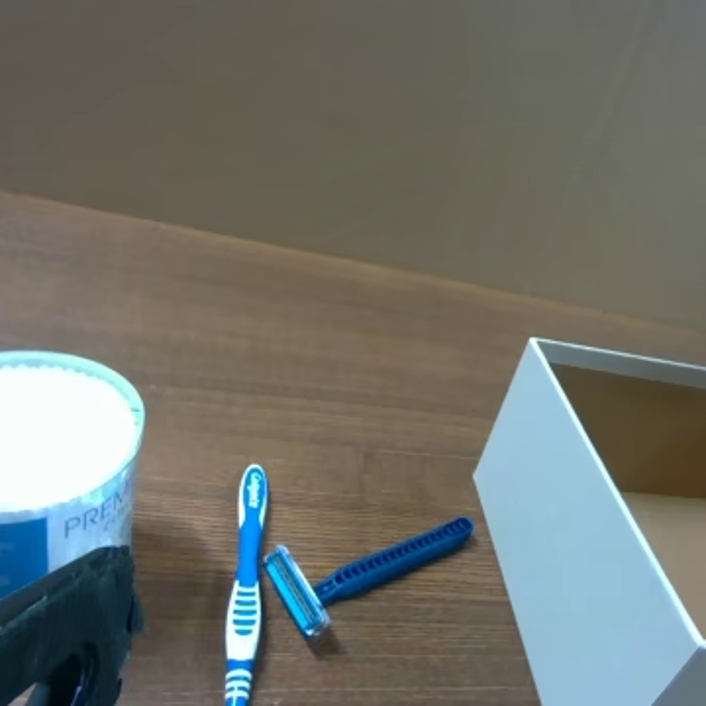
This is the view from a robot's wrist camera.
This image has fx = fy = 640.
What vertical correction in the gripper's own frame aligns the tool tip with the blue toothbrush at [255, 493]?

down 13.0 cm

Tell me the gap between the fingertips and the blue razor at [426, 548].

~23.3 cm

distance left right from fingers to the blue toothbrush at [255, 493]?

left 9.6 cm

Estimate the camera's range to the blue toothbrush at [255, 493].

~31.8 cm

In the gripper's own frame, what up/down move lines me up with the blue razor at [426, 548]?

down 15.5 cm

